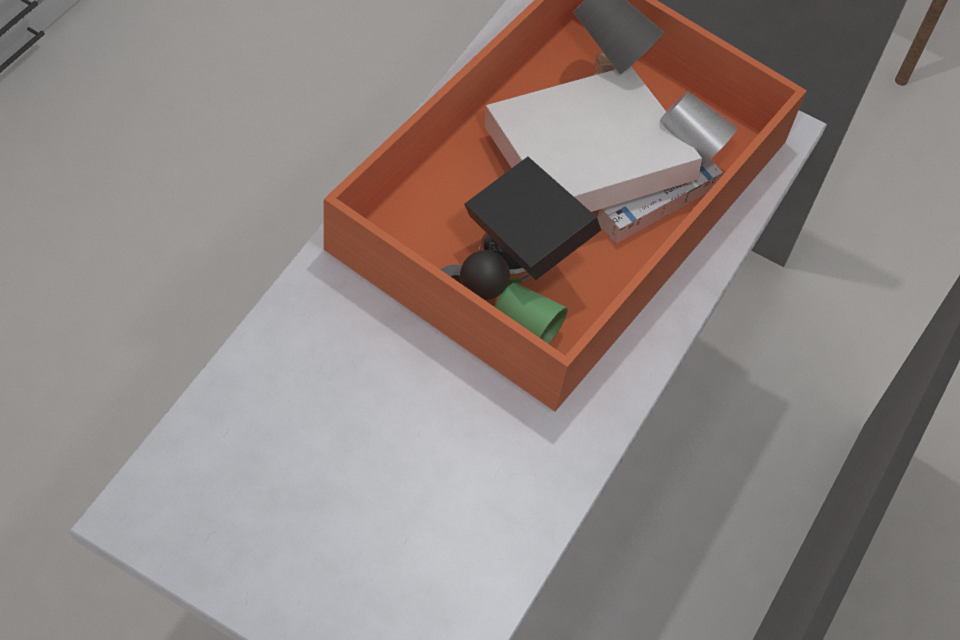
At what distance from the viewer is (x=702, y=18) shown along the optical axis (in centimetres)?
267.7

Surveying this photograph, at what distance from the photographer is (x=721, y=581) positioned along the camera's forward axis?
2.69 m

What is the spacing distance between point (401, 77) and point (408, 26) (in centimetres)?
14.5

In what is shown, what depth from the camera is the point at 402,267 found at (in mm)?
2032

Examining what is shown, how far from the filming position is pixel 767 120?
229.1cm

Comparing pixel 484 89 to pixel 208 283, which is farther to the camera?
pixel 208 283

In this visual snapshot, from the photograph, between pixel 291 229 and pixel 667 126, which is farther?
pixel 291 229

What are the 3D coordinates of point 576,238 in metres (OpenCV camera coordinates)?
(0.127, -0.107, 2.015)

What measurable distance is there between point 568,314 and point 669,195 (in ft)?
0.78

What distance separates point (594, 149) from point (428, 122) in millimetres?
237

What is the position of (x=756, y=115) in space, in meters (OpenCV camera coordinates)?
(0.414, -0.306, 2.299)

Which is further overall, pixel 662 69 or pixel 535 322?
pixel 662 69

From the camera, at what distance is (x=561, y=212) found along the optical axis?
6.670ft

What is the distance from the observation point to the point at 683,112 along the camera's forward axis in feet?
7.09

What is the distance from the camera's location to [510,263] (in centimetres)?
211.0

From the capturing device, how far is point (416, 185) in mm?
2210

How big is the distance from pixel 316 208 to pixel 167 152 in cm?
32.6
